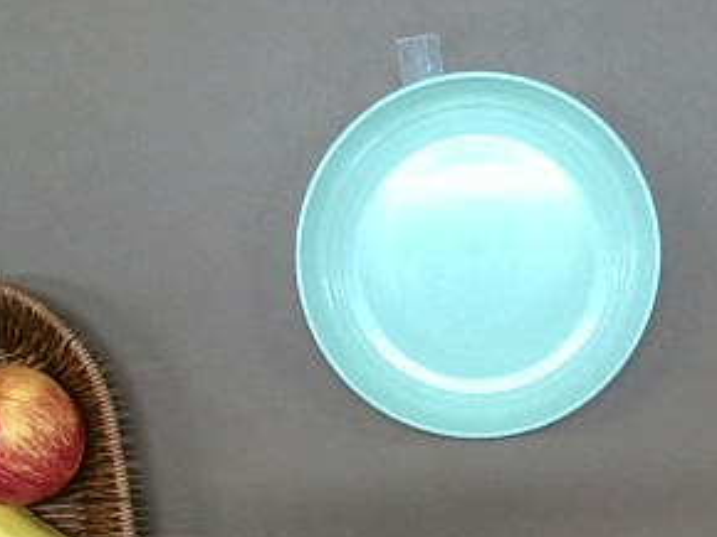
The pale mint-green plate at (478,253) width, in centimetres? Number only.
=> 19.9
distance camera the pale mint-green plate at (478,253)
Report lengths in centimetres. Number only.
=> 54.0
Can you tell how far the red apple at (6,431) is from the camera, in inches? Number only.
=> 19.5
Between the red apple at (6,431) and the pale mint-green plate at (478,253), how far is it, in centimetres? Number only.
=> 27.0
